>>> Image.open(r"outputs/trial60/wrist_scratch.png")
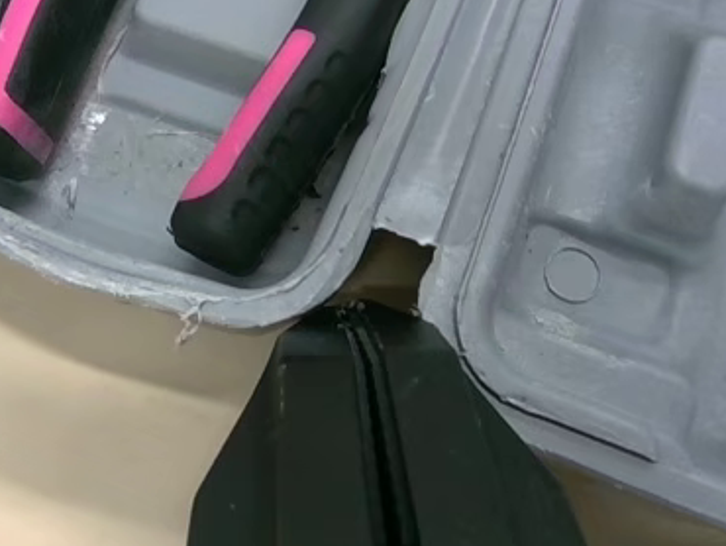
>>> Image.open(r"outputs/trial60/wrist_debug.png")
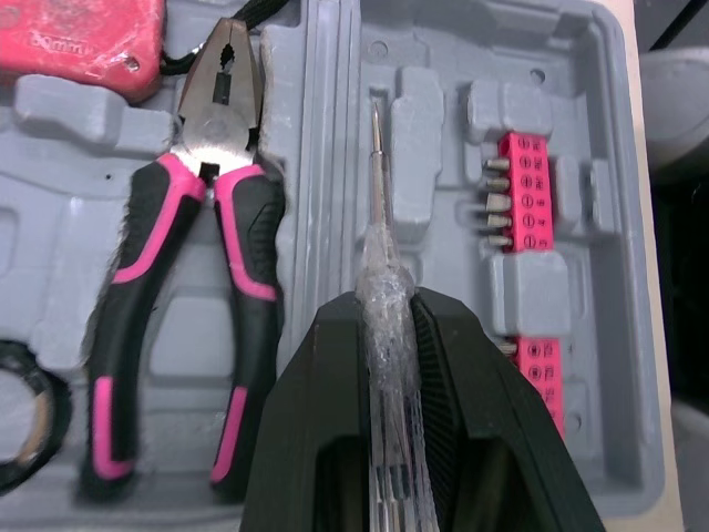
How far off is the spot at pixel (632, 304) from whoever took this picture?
15.6 centimeters

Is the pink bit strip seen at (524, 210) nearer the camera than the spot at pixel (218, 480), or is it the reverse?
the spot at pixel (218, 480)

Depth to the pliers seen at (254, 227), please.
13.9 centimeters

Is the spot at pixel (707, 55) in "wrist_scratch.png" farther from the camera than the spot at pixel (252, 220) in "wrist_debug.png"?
no

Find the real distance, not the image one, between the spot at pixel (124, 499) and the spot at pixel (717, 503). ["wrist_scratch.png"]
6.9 centimeters

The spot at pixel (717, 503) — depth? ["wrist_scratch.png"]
8.5 centimeters

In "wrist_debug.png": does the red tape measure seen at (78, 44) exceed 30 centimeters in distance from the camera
no

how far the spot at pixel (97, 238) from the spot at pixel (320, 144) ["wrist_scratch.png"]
3.4 centimeters

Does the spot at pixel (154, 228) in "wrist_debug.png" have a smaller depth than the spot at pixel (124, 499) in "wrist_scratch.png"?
no

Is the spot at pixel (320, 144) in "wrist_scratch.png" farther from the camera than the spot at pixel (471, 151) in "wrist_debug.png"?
no

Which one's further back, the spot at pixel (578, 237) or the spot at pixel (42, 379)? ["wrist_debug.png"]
the spot at pixel (578, 237)

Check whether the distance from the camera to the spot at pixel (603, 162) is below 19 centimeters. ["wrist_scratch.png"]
yes

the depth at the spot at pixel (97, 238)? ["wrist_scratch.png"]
10.5 centimeters

